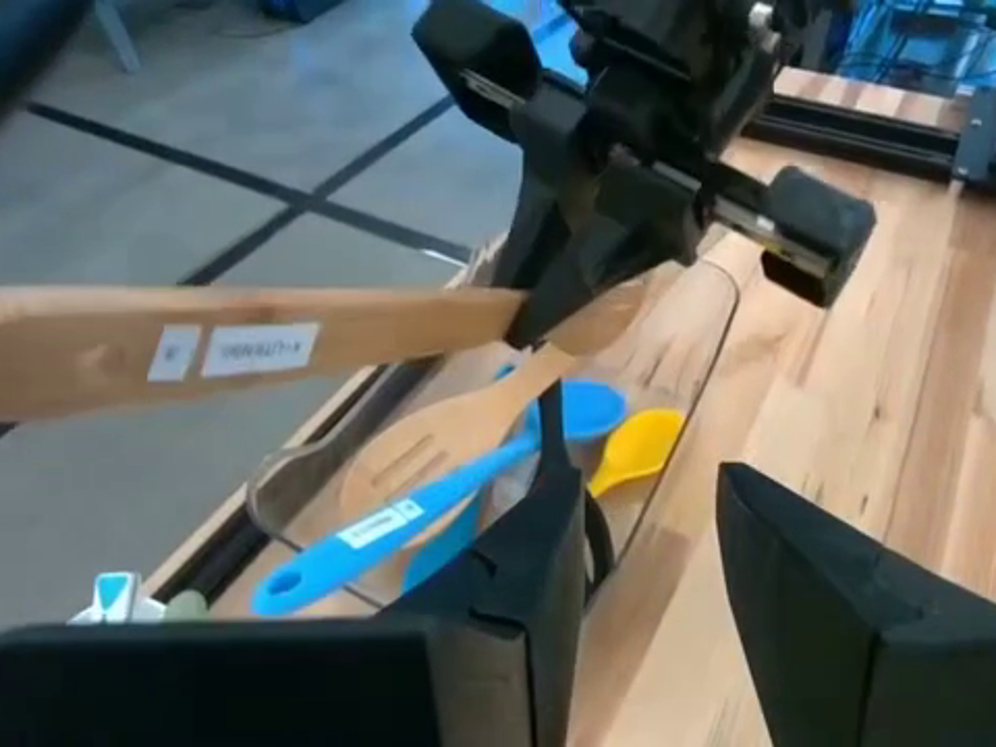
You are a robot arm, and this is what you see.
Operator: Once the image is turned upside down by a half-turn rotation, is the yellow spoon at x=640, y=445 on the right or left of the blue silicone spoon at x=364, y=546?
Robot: Left.
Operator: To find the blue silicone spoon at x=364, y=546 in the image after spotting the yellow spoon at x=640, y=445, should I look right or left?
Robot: Left.
